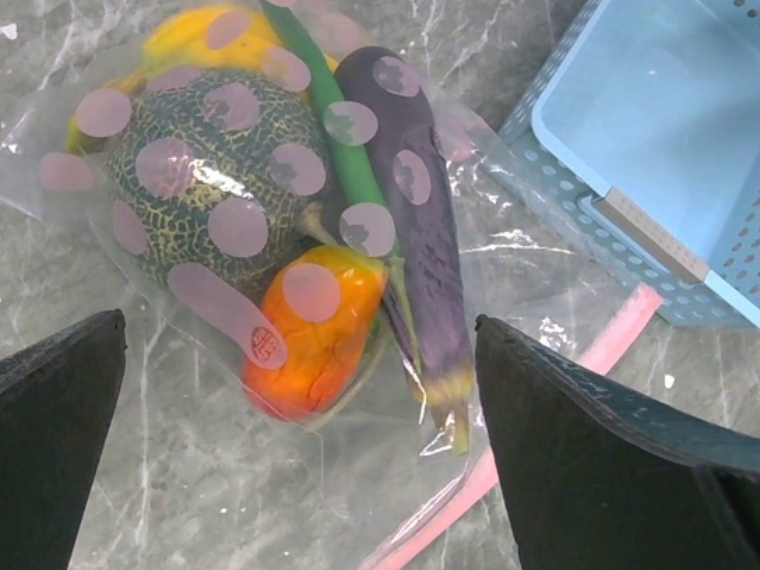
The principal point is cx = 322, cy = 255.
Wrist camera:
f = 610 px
Locate the dark purple eggplant in 3D relative to the camera. Output x, y, z in centimetres, where the axes are x right, y up, z backward.
Answer:
(2.6, 8.8, -29.7)
Please state where the netted green melon is relative to the camera as three numbers (x, y, z) in centimetres, using axes x right, y up, z backward.
Answer:
(-4.4, 4.5, -25.7)
